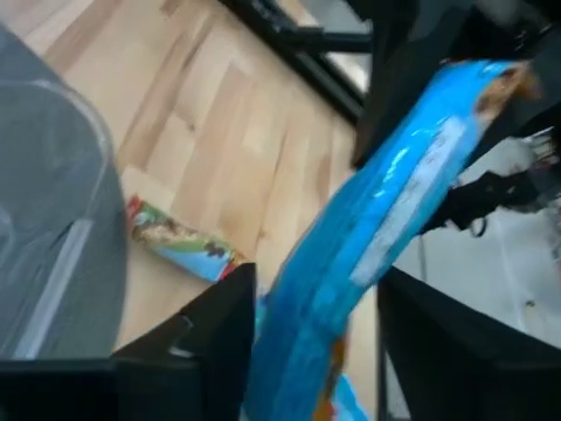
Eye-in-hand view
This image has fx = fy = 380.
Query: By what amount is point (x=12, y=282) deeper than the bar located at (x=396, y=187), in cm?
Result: 11.9 cm
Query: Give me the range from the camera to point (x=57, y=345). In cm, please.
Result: 21.4 cm
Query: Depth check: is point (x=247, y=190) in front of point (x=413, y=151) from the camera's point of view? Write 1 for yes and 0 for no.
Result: 0
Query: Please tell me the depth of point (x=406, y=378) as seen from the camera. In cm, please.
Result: 8.6 cm
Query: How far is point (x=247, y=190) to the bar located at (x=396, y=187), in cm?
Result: 28.9 cm
